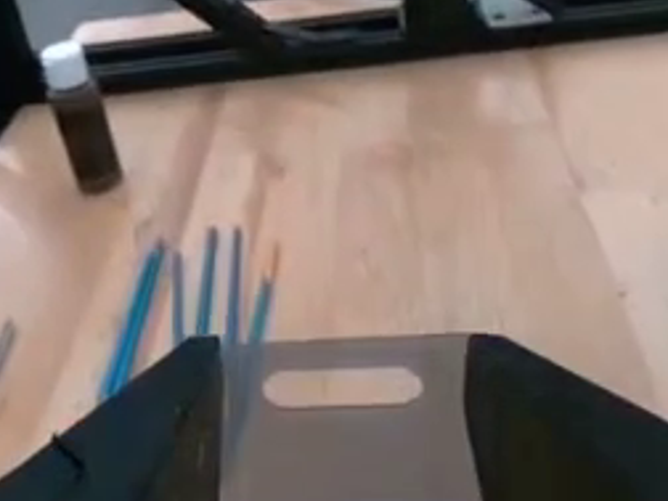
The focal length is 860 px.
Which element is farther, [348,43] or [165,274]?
[348,43]

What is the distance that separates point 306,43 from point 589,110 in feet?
0.736

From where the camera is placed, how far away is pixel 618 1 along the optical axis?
67.8cm

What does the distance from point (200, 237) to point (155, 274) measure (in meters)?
0.041

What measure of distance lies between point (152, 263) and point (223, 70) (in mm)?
247

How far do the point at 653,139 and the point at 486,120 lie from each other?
4.15 inches

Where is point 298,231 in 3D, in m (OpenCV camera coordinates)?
(-0.022, -0.011, 0.508)

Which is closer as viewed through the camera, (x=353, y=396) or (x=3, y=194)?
(x=353, y=396)

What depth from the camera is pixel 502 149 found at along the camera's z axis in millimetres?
555

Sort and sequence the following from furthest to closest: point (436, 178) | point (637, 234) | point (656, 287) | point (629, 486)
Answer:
point (436, 178), point (637, 234), point (656, 287), point (629, 486)

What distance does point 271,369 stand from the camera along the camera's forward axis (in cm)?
32.2

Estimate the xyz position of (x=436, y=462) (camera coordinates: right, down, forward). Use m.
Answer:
(0.039, 0.082, 0.340)

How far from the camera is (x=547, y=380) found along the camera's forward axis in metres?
0.092

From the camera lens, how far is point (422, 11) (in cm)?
66.4

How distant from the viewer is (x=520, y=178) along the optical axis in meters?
0.524

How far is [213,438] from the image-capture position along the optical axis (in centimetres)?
9.2

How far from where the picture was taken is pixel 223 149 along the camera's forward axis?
0.603 m

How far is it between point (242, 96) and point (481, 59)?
186mm

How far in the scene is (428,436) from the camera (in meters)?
0.338

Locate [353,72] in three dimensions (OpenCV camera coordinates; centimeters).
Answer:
(1.4, -14.1, 67.7)

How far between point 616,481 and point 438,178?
469 mm

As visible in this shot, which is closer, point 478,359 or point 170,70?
point 478,359

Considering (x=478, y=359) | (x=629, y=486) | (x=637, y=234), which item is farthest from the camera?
(x=637, y=234)
